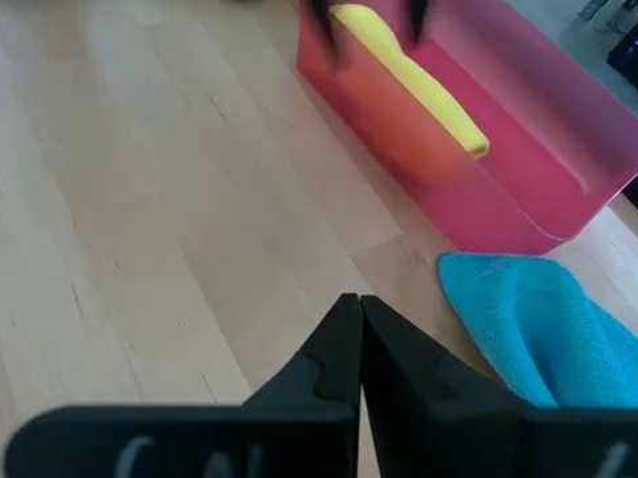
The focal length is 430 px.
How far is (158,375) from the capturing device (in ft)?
0.70

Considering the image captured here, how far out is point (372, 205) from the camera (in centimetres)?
30.6

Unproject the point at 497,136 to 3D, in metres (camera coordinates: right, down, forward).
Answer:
(0.160, -0.092, 0.383)

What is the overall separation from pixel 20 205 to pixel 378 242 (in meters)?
0.21

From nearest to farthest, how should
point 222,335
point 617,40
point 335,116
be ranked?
point 222,335 < point 335,116 < point 617,40

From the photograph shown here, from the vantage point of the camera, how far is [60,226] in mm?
238

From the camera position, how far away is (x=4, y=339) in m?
0.20

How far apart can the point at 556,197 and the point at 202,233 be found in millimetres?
292

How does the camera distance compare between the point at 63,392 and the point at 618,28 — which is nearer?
the point at 63,392

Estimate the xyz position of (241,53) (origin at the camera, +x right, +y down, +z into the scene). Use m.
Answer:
(-0.063, -0.150, 0.348)

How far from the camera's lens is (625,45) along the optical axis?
7.791 ft

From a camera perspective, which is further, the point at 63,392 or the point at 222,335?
the point at 222,335

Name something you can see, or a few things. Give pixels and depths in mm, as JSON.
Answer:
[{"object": "rolled yellow microfiber towel", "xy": [412, 81], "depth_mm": 299}]

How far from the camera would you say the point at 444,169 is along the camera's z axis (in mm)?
283

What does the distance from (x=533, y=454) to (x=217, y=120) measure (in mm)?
304

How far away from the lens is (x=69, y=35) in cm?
30.9

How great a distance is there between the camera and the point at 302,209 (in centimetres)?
28.8

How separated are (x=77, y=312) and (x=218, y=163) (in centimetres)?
12.4
